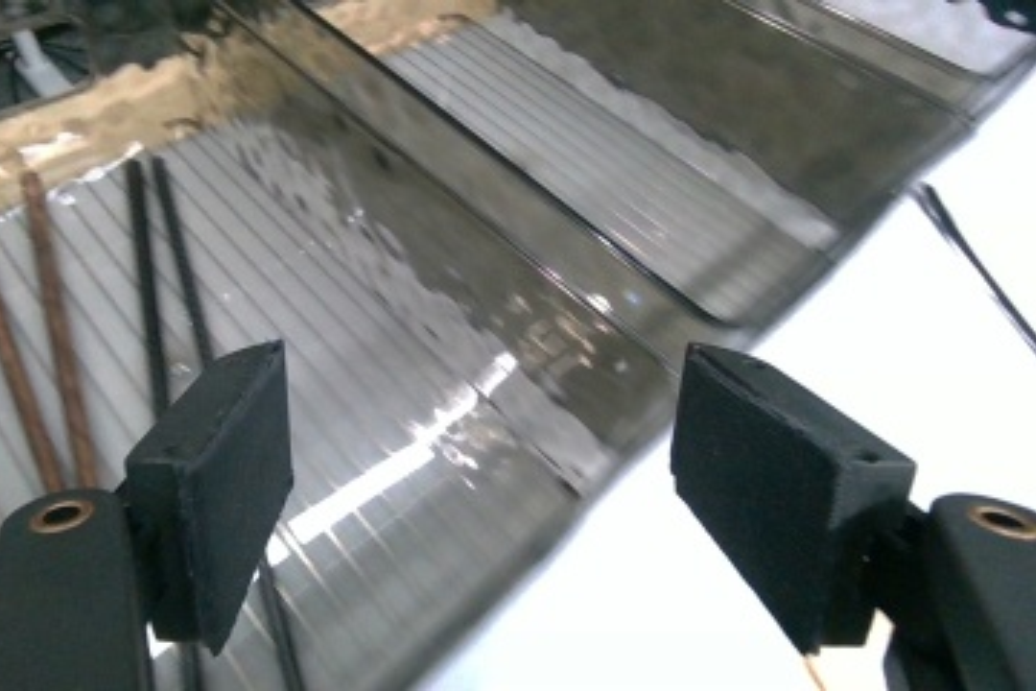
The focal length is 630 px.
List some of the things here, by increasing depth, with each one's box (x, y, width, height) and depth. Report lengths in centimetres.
- brown wooden chopstick: [20, 173, 78, 314]; 23.5 cm
- clear plastic tray: [265, 0, 705, 325]; 29.9 cm

